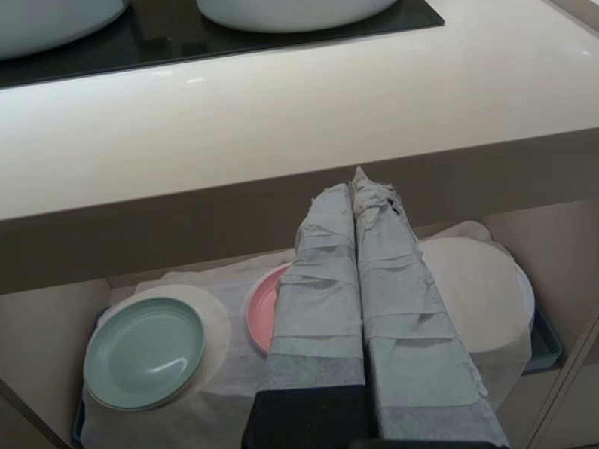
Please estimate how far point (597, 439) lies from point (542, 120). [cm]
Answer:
approximately 91.8 centimeters
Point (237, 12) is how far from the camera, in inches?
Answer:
approximately 25.1 inches
